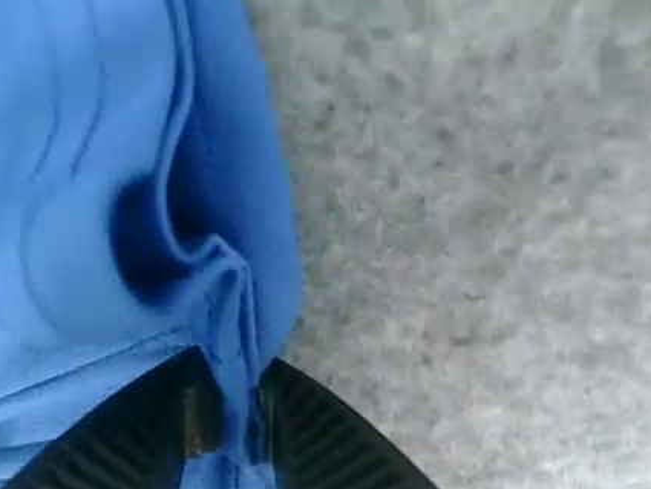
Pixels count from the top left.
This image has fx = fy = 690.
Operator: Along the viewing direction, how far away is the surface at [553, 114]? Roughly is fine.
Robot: 0.11 m.
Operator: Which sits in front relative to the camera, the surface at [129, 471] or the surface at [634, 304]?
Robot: The surface at [129, 471].
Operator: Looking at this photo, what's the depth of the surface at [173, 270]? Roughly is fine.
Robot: 0.11 m.
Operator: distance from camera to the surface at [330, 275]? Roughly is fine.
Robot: 0.12 m.
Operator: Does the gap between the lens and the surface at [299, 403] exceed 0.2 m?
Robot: No.
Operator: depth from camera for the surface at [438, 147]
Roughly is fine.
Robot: 0.11 m.
